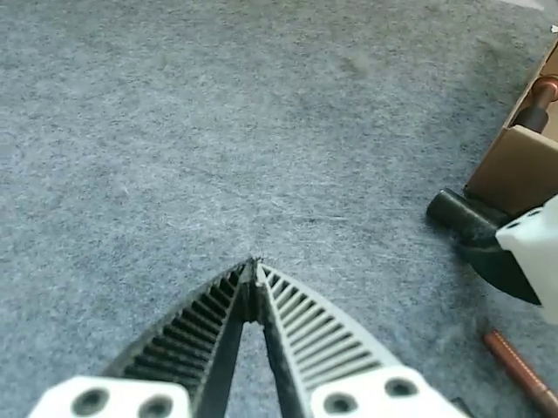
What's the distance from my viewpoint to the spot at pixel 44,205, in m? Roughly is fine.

0.23

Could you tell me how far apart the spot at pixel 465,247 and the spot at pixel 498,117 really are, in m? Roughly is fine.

0.12

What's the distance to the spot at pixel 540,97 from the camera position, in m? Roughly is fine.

0.26

